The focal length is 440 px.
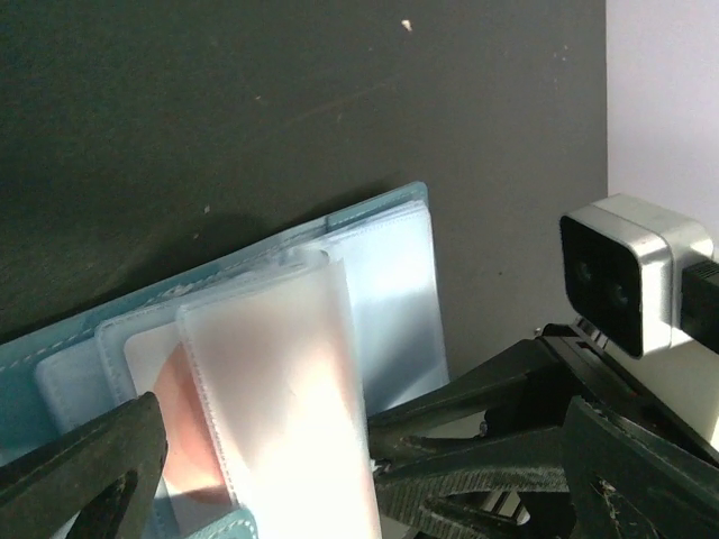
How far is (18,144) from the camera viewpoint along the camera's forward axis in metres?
0.08

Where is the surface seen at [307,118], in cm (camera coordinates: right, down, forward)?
(-1.7, -5.0, 14.2)

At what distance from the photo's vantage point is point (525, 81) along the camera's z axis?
1.022 feet

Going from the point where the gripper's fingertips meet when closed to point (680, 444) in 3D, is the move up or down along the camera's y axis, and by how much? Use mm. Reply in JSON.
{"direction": "down", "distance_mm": 21}

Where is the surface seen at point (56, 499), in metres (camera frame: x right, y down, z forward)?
(-0.044, 0.033, 0.064)

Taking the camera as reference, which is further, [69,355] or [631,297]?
[631,297]

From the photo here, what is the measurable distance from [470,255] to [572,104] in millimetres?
273

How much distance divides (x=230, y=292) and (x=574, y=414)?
7.8 centimetres

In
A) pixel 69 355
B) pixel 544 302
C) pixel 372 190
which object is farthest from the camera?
pixel 544 302

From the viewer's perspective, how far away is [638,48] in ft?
1.93

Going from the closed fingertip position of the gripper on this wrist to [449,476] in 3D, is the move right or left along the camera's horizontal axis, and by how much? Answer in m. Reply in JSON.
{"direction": "right", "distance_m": 0.027}

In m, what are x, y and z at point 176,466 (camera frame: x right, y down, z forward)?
(-0.042, 0.044, 0.100)

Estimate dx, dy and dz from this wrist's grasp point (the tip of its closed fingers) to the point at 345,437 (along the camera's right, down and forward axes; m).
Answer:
(-0.005, 0.014, 0.029)

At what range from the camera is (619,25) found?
59.5 centimetres

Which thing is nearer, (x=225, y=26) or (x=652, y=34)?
(x=225, y=26)

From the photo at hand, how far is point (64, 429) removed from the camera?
8.7cm

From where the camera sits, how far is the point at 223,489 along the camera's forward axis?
0.341ft

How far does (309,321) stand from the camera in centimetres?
11.1

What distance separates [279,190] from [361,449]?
0.08 m

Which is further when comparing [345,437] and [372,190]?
[372,190]

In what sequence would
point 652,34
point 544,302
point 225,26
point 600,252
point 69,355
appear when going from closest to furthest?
point 69,355 < point 225,26 < point 600,252 < point 544,302 < point 652,34

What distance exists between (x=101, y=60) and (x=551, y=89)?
0.36 meters

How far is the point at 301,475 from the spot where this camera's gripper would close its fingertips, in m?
0.03

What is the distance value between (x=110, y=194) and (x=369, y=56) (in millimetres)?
113

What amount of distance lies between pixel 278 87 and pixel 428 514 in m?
0.14

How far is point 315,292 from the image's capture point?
11.2cm

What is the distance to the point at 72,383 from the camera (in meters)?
0.09
